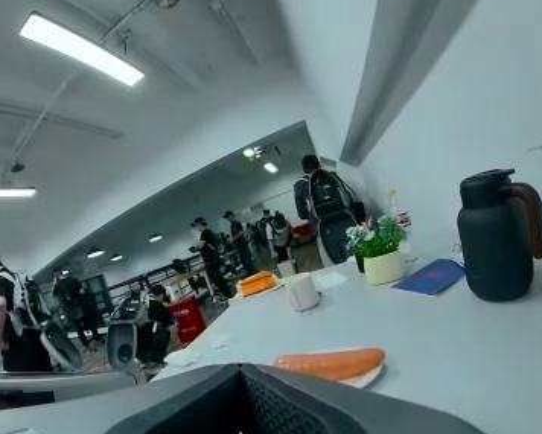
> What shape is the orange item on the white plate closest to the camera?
It is long and rounded, like a sausage.
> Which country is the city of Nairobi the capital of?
Nairobi is the capital of Kenya.
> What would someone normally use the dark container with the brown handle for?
Holding and pouring drinks
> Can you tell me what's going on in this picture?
A tilted view across a white tabletop holding various items, with several people, some wearing bulky backpack-like gear, in a large room behind it.
> Roughly how much farther back than the point at (x=174, y=312) is the point at (x=72, y=210)? [feet] Answer in JSON.
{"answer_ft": 2.4}
> Which would the camera see as farther away: the point at (x=328, y=363) or the point at (x=366, y=157)? Answer in JSON.
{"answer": "point at (x=366, y=157)"}
> Need the farther of the point at (x=331, y=122) and the point at (x=149, y=119) from the camera. Answer in JSON.
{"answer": "point at (x=149, y=119)"}
